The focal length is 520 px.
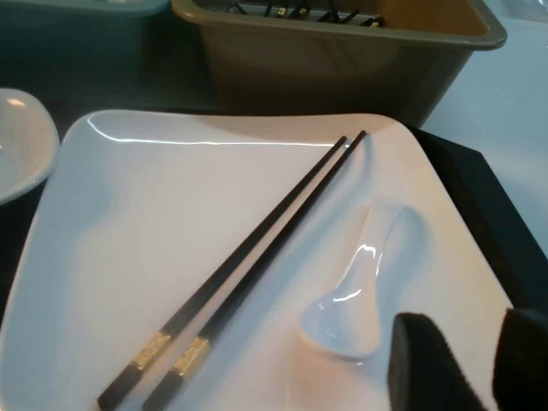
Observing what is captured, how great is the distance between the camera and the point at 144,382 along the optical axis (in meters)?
0.22

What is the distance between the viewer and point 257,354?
0.776 ft

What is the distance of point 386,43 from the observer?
0.33m

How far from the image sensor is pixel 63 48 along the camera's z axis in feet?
1.14

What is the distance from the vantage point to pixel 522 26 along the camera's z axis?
56.8cm

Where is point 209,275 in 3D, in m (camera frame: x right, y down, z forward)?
(-0.034, 0.037, 0.270)

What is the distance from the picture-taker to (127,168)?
0.33 meters

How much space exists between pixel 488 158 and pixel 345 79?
12.1 cm

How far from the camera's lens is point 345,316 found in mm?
254

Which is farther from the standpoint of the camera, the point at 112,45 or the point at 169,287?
the point at 112,45

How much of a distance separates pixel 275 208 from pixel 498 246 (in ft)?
0.41

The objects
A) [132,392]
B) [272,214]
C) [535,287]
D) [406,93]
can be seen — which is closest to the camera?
[132,392]

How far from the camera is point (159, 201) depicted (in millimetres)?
310

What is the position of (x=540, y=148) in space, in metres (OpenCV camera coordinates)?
(0.202, -0.043, 0.392)

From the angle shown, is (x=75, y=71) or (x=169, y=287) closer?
(x=169, y=287)

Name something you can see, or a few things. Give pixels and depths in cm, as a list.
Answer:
- plate (141, 228): 29.2 cm
- chopsticks (260, 230): 29.5 cm
- spoon (353, 297): 26.3 cm

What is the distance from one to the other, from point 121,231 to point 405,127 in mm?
197

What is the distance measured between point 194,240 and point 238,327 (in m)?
0.06
